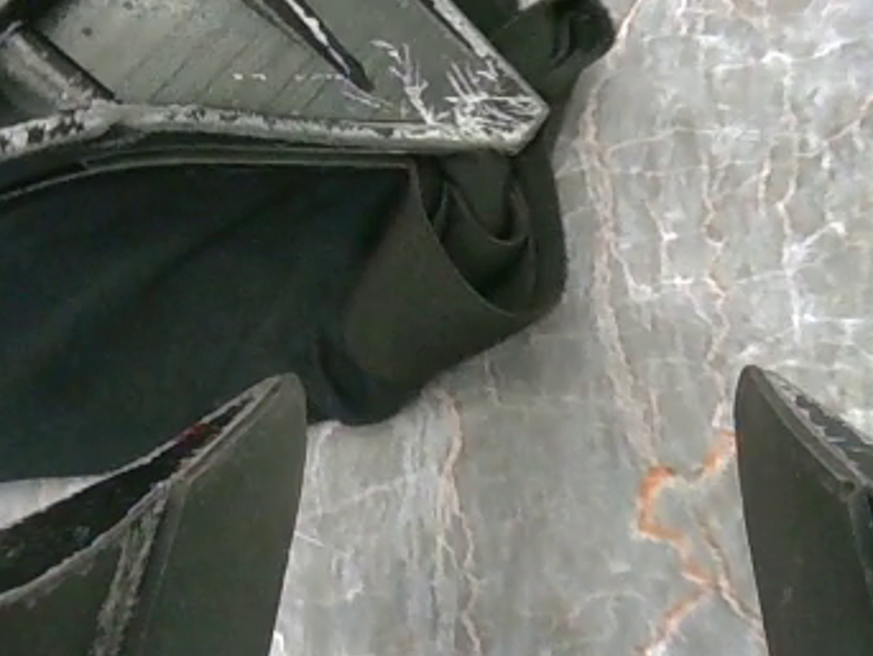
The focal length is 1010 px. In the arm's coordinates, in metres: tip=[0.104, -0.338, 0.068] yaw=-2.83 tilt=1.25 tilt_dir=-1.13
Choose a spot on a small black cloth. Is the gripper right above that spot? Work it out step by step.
Small black cloth: at (90, 317)
Where the gripper would land: (622, 459)
Gap right in the picture ≈ -0.126 m
Gap up in the picture ≈ 0.040 m
Picture right, in the arm's axes = (cos(yaw), sin(yaw)) = (cos(-2.83), sin(-2.83)) = (-0.952, -0.307)
Picture up, in the arm's axes = (-sin(yaw), cos(yaw)) = (0.307, -0.952)
Move = gap right × picture right + gap up × picture up = -0.126 × (-0.952, -0.307) + 0.040 × (0.307, -0.952) = (0.132, 0.001) m
New position = tip + move = (0.104, -0.338) + (0.132, 0.001) = (0.236, -0.337) m
Distance to move = √(0.132² + 0.001²) = 0.132 m
Lined up (within 0.02 m)? 0.132 ≥ 0.02, so no
